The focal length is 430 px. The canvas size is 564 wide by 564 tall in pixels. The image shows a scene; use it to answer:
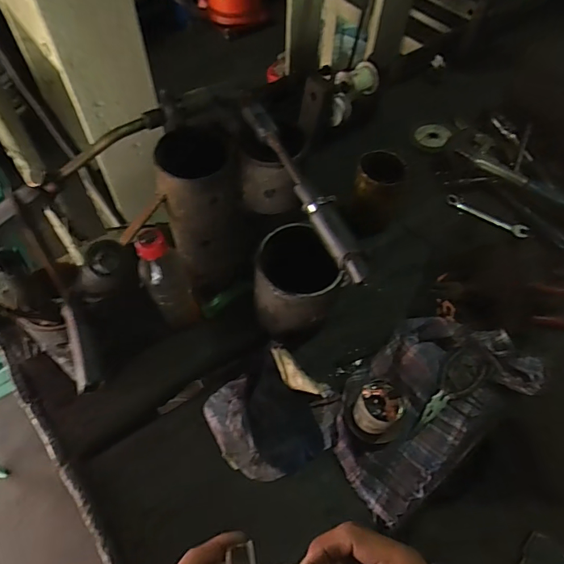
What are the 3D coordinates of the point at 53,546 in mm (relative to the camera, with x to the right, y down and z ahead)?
(-635, 734, 1198)

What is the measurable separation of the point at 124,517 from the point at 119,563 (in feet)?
0.147

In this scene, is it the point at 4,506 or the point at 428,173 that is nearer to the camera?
the point at 428,173

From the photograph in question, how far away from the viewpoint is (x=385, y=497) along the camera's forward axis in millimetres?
512

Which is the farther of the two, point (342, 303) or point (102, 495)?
point (342, 303)

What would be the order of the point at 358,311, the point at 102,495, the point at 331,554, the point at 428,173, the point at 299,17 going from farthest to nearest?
1. the point at 299,17
2. the point at 428,173
3. the point at 358,311
4. the point at 102,495
5. the point at 331,554

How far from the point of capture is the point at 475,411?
573 millimetres

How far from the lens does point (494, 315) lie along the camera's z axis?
622 mm

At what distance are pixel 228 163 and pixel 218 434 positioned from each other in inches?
13.06

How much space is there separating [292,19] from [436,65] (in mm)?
464

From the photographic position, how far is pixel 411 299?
26.25 inches

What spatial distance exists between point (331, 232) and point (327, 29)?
1366mm

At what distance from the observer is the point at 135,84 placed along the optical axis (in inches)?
26.69

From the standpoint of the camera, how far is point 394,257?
2.313ft

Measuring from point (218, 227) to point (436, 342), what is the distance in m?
0.346

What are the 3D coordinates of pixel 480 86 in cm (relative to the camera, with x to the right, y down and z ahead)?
(42.1, -41.5, 91.5)

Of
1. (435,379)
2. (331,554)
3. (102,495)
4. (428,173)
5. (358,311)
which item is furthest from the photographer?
(428,173)

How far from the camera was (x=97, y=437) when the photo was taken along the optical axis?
0.535m

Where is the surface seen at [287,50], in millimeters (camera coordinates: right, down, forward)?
(18, -680, 1268)

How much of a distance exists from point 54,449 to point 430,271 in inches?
22.69

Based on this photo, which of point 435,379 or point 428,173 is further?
point 428,173

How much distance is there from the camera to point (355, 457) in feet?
1.782

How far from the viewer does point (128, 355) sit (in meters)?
0.593
